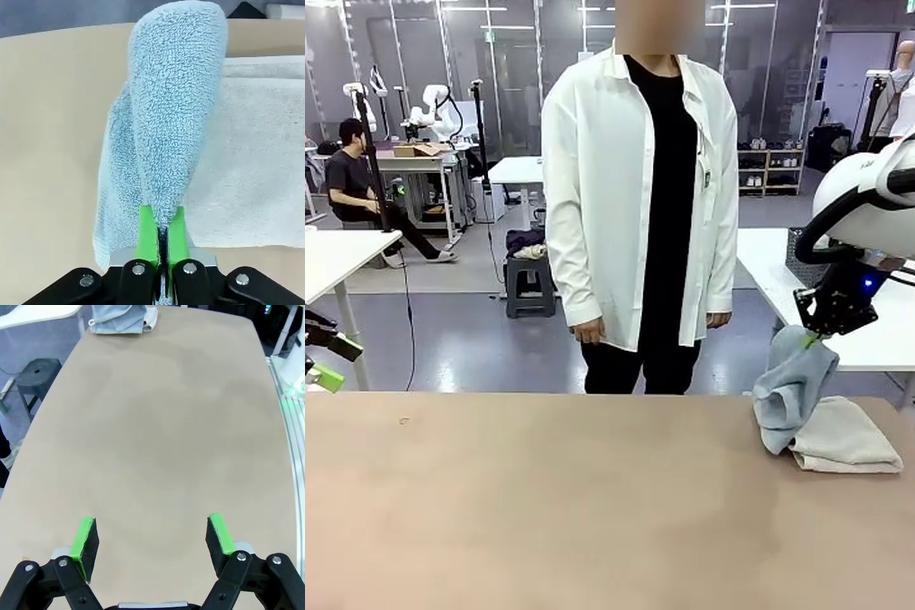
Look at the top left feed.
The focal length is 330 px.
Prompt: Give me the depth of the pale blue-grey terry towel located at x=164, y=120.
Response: 13.7 centimetres.

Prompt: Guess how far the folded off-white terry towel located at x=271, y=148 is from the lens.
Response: 31.2 centimetres.

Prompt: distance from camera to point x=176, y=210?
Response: 13.7 centimetres.

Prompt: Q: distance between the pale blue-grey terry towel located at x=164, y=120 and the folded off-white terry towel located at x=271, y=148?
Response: 20.8 centimetres.

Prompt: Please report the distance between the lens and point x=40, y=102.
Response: 36.8 centimetres.

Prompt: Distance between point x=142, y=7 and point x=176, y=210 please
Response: 120.9 centimetres.

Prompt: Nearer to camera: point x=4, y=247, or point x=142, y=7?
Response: Point x=4, y=247.

